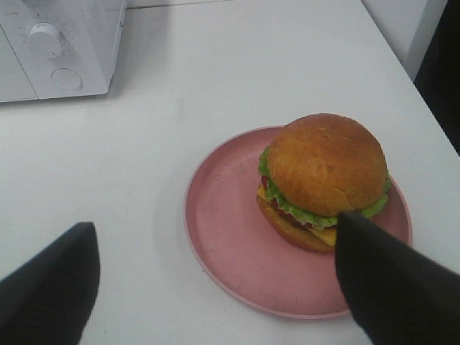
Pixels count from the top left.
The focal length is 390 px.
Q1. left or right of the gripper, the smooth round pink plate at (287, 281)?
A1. right

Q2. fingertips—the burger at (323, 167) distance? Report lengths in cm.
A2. 22.4 cm

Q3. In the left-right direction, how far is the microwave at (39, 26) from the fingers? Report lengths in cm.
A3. 18.6 cm left

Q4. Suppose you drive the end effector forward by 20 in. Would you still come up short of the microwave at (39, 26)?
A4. no

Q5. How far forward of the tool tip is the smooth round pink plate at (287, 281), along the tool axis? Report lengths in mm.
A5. 189 mm

